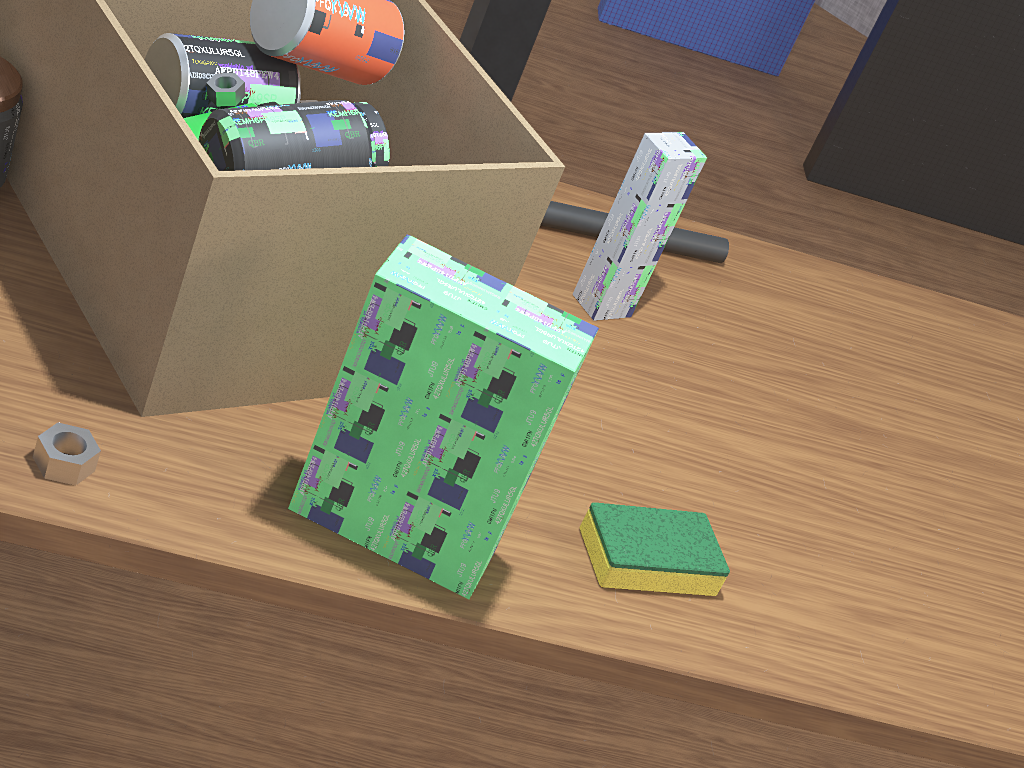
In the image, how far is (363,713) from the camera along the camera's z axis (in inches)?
101.94

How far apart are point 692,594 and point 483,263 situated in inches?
11.96

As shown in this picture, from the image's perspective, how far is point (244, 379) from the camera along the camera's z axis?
148.7cm

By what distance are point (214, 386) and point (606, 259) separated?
42.0cm

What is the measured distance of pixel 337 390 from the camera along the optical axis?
4.481 feet

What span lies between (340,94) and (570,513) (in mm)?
461

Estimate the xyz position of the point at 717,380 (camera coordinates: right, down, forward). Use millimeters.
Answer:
(184, -3, 1757)

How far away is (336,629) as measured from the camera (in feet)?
8.829

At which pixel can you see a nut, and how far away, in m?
(62,462), 1.365 m

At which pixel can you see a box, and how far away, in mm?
[639, 225], 1702 mm

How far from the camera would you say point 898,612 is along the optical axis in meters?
1.587

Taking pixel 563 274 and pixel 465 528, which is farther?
pixel 563 274

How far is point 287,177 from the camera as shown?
4.481 ft

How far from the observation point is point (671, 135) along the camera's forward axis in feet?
5.555

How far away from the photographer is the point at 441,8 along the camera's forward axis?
4.232 meters

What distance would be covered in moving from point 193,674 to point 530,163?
1.257 metres

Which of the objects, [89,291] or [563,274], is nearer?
[89,291]

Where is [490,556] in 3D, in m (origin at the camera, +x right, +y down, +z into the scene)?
(-0.016, 0.125, 1.428)

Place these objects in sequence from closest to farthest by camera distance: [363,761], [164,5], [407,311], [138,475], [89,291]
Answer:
[407,311] → [138,475] → [89,291] → [164,5] → [363,761]
